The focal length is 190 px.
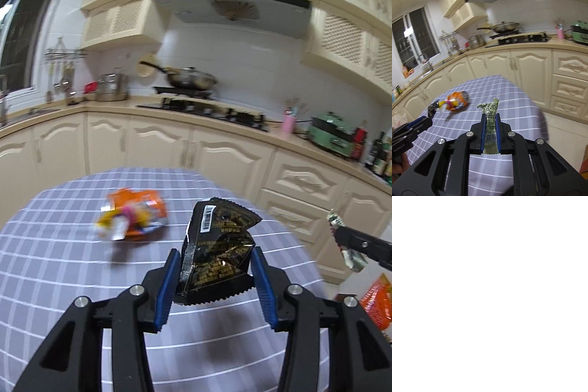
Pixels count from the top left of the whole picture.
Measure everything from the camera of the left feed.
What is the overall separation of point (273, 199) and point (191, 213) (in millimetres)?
702

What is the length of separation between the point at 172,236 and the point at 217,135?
2.322ft

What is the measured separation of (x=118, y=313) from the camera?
0.062 m

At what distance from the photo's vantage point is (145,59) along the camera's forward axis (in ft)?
4.378

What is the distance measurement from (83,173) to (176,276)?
4.874 feet

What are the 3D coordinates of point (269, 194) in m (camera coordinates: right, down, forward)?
(0.371, -0.010, 0.926)

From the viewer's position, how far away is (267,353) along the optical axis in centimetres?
14.5

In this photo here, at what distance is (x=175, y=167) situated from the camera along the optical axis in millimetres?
1051

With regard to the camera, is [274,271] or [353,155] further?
[353,155]

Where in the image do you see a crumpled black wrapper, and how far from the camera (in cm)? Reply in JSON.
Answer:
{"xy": [218, 249], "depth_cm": 11.7}

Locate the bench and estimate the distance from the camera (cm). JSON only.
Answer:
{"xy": [56, 277], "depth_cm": 19.0}

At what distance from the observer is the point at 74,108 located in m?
1.007

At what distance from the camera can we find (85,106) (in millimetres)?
1082

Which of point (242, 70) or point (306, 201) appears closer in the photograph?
point (306, 201)

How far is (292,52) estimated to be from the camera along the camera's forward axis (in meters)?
0.957

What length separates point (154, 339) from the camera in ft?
0.507

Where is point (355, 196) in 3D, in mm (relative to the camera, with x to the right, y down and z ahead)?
(811, -10, 739)

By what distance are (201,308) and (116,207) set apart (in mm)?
167

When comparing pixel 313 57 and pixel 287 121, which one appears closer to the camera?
pixel 313 57
